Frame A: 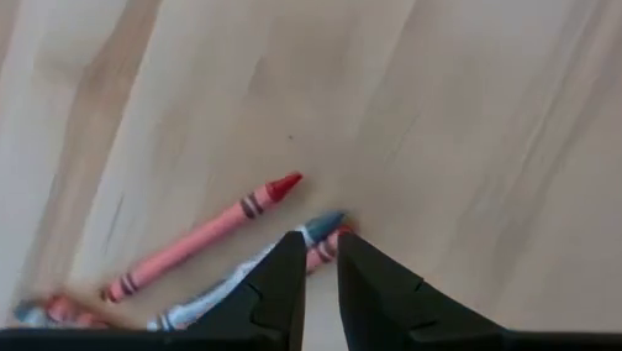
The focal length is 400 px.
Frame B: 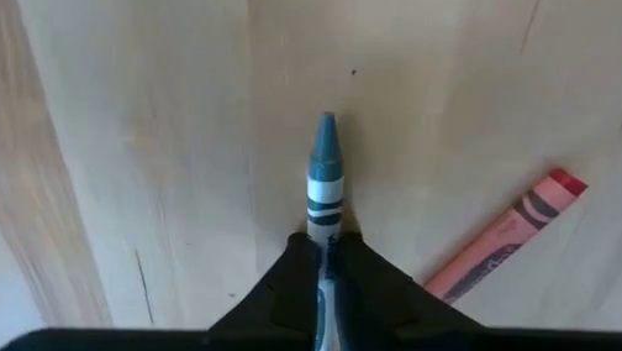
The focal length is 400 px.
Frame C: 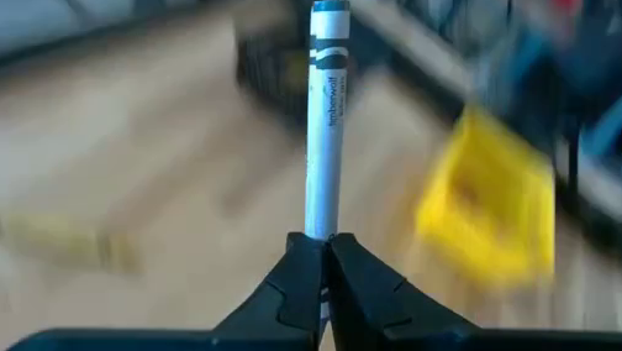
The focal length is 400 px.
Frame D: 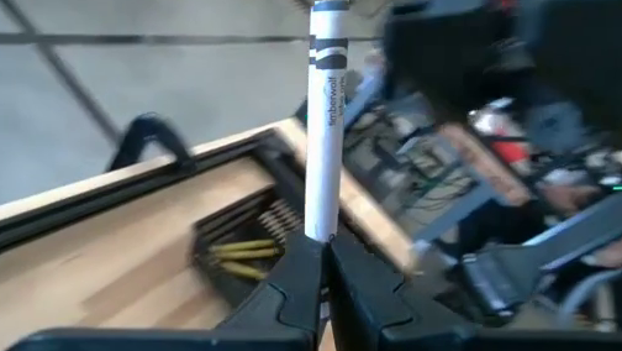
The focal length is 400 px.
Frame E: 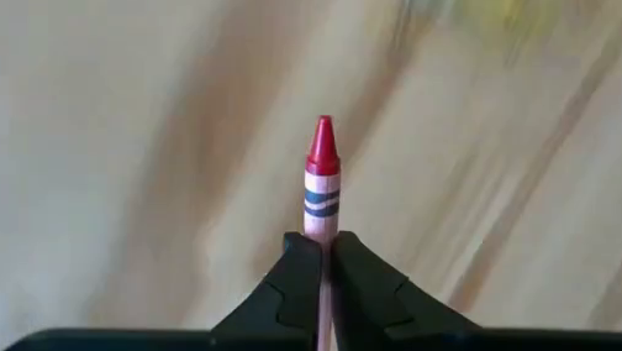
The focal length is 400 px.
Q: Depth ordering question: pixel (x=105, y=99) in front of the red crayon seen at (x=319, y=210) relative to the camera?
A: nope
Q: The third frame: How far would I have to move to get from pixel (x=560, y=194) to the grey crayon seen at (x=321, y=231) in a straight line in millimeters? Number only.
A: 525
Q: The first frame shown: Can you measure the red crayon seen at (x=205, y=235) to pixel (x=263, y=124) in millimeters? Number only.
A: 49
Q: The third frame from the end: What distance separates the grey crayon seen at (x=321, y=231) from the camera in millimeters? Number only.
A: 99
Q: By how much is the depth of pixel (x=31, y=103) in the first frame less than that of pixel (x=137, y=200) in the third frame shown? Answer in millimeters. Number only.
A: 102
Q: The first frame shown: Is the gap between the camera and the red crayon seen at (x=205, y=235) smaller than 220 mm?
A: yep
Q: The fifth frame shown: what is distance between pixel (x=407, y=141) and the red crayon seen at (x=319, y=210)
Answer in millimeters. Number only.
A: 114
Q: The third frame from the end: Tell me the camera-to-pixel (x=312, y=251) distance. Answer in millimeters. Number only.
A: 90
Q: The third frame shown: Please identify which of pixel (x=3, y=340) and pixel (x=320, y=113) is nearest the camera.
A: pixel (x=320, y=113)
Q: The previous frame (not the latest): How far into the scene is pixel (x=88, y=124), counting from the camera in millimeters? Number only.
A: 1595
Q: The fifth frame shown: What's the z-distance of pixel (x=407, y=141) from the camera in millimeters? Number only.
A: 197
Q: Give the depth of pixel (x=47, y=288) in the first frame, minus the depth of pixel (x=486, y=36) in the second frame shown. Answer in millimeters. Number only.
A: 90
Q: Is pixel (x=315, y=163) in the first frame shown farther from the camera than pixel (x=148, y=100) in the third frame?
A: nope
